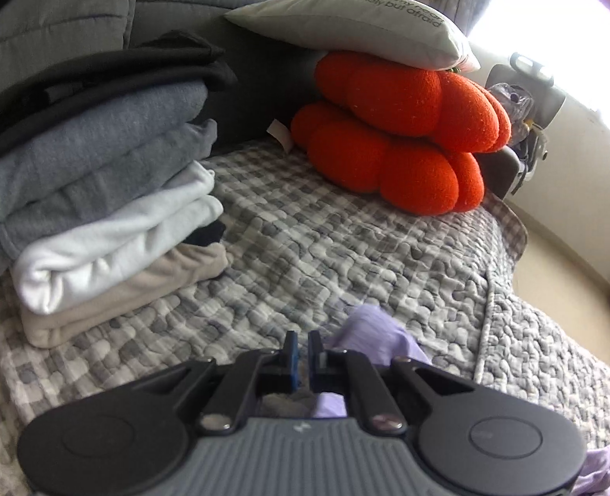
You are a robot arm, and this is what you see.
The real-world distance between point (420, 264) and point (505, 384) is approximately seventeen centimetres.
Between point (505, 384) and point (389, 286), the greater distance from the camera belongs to point (389, 286).
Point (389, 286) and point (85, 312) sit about twenty-seven centimetres from each other.
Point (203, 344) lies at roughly twenty centimetres from the camera.
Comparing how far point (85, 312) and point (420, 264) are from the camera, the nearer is point (85, 312).
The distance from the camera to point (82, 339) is seventeen centimetres.
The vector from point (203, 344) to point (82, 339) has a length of ten centimetres.
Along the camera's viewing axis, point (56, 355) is fifteen centimetres out.
